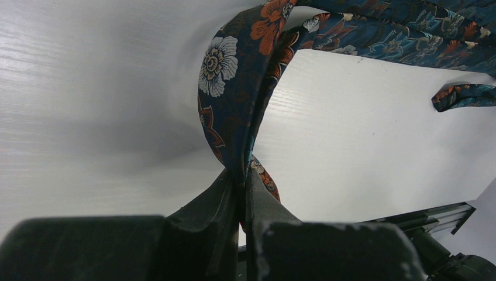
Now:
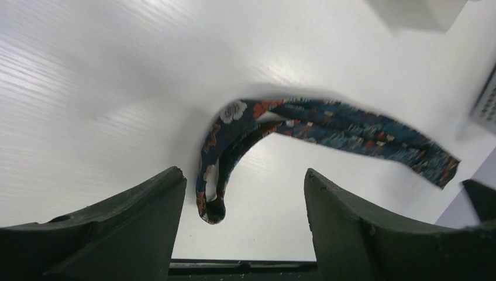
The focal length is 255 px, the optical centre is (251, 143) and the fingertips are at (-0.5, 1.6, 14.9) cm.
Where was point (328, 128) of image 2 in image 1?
[381, 21]
